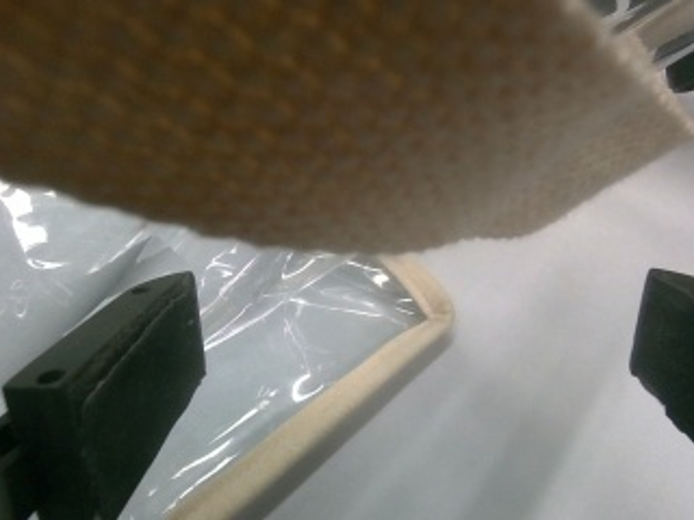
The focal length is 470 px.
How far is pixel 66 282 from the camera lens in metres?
0.159

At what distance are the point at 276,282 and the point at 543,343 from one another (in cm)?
10.1

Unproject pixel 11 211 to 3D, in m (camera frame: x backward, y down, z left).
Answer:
(-0.174, -0.018, 0.120)

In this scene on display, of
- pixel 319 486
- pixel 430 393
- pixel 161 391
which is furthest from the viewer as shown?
pixel 430 393

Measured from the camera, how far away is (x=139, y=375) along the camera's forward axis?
7.2 centimetres

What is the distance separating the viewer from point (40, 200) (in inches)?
7.03

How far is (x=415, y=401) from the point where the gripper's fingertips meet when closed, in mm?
53

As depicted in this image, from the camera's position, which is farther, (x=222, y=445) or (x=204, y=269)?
(x=204, y=269)

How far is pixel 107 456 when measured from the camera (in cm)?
6.4

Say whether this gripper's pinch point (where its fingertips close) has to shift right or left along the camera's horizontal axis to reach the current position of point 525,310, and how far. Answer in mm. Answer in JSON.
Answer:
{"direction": "right", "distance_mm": 56}

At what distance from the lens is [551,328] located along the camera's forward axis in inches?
7.01

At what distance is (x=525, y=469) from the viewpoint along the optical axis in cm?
14.0

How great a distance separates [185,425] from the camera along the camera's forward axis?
13.1 centimetres

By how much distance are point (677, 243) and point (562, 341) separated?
0.105m

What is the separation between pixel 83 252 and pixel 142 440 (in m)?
0.116

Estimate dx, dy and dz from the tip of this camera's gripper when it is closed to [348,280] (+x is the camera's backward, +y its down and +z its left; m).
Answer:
(-0.056, 0.000, 0.014)

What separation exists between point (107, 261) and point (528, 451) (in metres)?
0.154

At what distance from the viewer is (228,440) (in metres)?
0.131

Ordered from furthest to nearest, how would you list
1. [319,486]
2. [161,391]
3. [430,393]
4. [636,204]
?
1. [636,204]
2. [430,393]
3. [319,486]
4. [161,391]

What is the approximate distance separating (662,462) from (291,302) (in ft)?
0.439

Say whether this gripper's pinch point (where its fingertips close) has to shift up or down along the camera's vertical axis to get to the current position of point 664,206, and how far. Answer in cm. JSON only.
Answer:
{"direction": "up", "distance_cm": 3.6}

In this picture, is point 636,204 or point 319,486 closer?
point 319,486

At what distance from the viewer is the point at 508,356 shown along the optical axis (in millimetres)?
167

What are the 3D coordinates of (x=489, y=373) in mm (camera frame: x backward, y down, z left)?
(-161, 39, -49)

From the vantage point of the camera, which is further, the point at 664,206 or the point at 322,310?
the point at 664,206

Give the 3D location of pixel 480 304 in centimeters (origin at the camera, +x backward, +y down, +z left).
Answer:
(-18.1, 1.7, -5.2)

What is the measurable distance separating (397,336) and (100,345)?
0.332 ft
